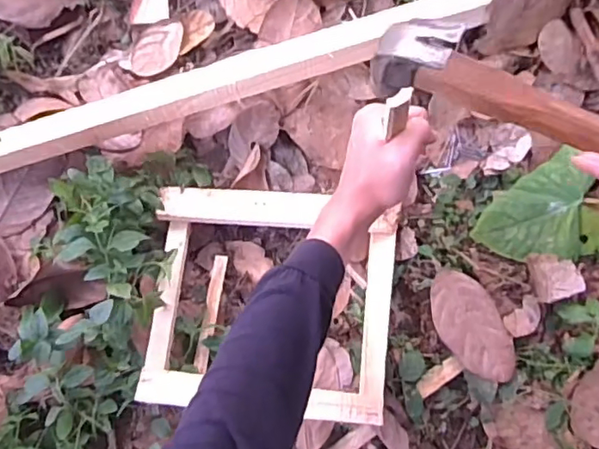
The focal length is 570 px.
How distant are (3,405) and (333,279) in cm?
43.2

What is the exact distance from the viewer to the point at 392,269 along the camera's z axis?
0.657 meters

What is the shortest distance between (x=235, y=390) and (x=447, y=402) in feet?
1.082

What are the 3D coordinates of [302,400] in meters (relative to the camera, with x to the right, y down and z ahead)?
(0.002, 0.136, 0.432)

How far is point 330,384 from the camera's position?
2.096ft

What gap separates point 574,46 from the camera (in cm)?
65.2

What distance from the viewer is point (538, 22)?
0.653 m

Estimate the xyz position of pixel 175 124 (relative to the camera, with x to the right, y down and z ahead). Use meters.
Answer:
(-0.156, -0.126, 0.722)

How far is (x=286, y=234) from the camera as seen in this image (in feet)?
2.288

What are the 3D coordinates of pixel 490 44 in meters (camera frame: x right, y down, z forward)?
(0.214, -0.202, 0.662)

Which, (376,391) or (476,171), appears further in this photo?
(476,171)

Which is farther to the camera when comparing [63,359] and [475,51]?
[475,51]

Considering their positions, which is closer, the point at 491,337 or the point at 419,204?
the point at 491,337

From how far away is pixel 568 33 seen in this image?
0.649 meters

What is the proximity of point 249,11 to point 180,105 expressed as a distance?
6.29 inches

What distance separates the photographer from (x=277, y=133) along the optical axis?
693mm

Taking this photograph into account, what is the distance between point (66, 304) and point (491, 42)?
0.569m

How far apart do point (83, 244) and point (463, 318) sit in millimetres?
424

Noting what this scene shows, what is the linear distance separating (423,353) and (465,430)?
0.314 feet

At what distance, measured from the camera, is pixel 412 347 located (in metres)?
0.645

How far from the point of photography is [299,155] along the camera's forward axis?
0.703 metres
